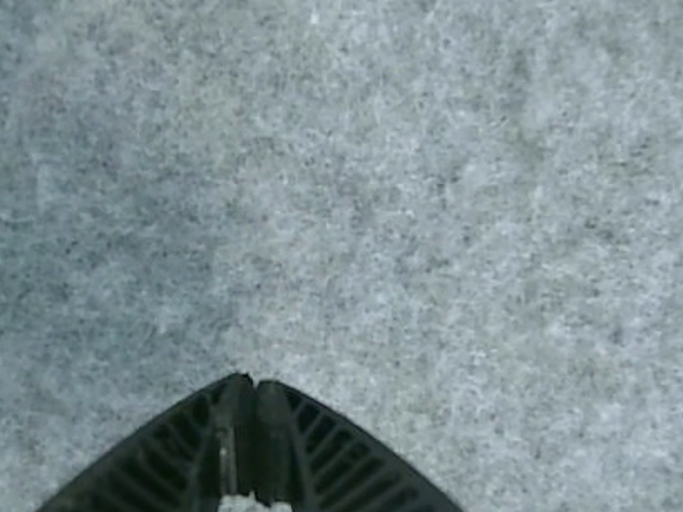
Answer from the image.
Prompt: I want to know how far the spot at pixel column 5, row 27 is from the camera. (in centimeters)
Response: Approximately 14.4 cm.

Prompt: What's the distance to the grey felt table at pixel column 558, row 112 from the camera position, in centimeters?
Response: Roughly 15.0 cm from the viewpoint.

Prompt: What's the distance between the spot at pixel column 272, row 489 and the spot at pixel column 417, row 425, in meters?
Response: My estimate is 0.043 m.

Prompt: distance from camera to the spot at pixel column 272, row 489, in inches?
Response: 4.6 in.

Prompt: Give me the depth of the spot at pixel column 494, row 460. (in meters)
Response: The depth is 0.152 m.

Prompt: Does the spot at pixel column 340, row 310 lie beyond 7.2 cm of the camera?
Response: yep

